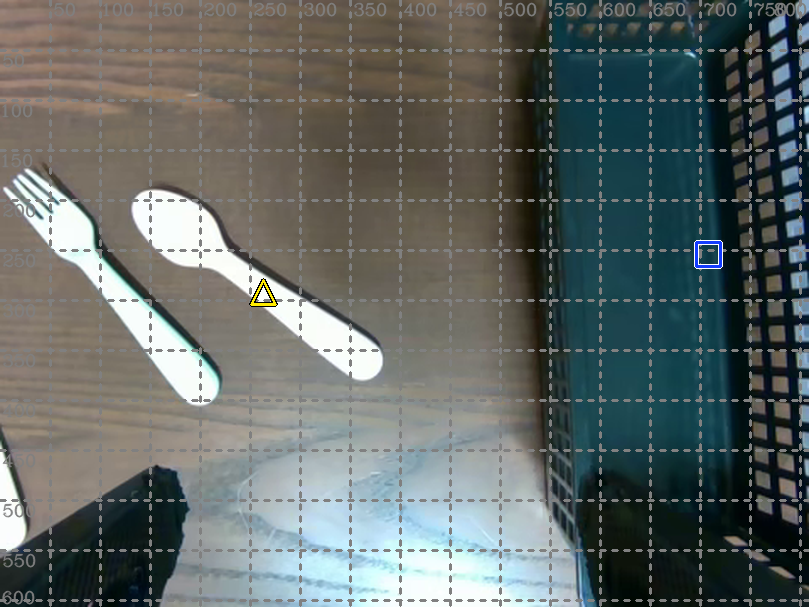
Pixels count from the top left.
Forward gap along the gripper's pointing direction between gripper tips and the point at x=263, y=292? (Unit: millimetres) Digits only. 204
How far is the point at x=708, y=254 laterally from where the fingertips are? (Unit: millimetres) 185 right
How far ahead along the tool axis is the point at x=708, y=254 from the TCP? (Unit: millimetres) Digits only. 213
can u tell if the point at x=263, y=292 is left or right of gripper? left
